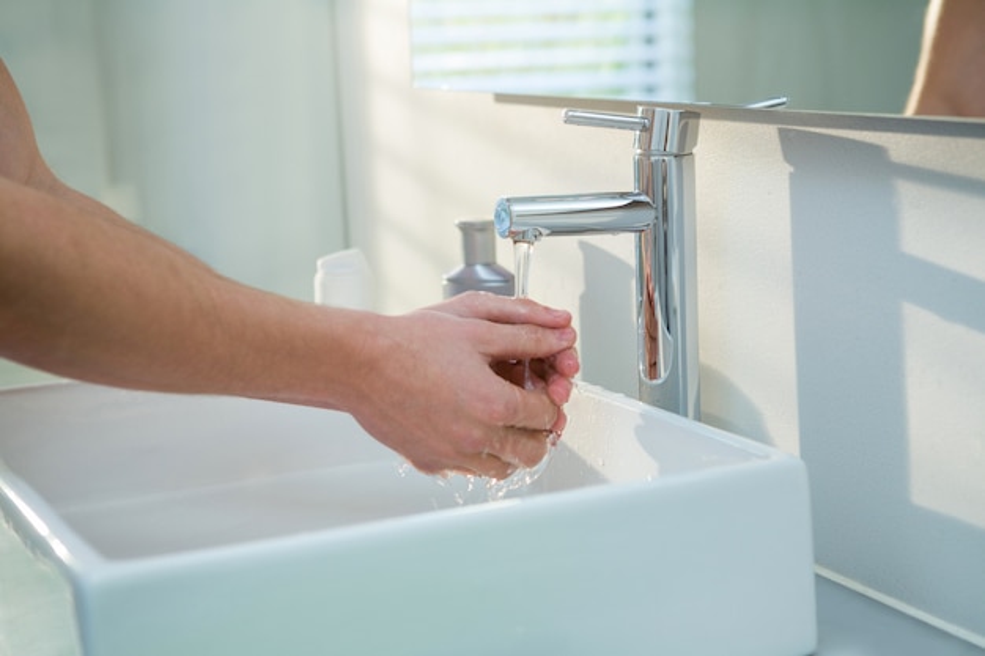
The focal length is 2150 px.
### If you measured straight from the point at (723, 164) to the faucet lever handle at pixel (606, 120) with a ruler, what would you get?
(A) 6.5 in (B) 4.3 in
(B) 4.3 in

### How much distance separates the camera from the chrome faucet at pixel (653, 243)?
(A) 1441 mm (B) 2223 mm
(A) 1441 mm

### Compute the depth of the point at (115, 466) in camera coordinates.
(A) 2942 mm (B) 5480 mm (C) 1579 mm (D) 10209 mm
(C) 1579 mm

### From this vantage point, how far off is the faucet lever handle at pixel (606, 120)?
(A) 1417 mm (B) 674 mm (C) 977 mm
(A) 1417 mm

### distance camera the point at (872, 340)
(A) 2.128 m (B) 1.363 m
(B) 1.363 m

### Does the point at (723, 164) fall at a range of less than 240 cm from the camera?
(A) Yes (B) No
(A) Yes

